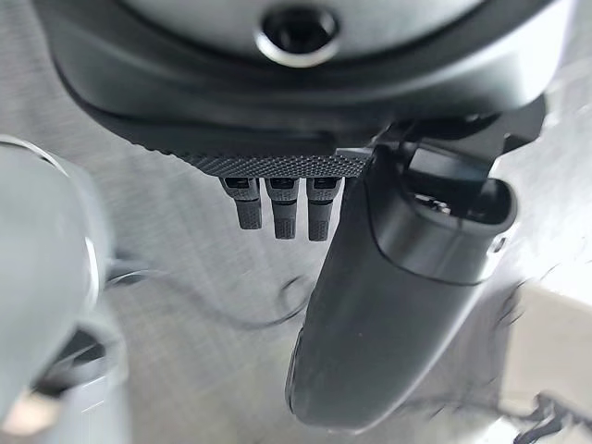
- Where along the depth axis is the point at (198, 232), counting from the camera, in centimetres? Reply in plain English.
- It's about 64.2 centimeters away.
- If you measured straight from the point at (58, 116) to the point at (198, 232) with a ruler, what would you get, in centimetres? Reply in plain English.
- The distance is about 31.3 centimeters.
- Give me the range from the camera to the point at (203, 250). Use centimetres. Reply in plain English.
- Roughly 66.1 centimeters from the viewpoint.
- What's the distance to the point at (480, 267) from the camera position, in centimetres? Reply in plain English.
- The camera is 6.2 centimeters from the point at (480, 267).
- Give me the range from the camera to the point at (352, 268). Use centimetres. Reply in plain English.
- Estimated at 7.3 centimeters.
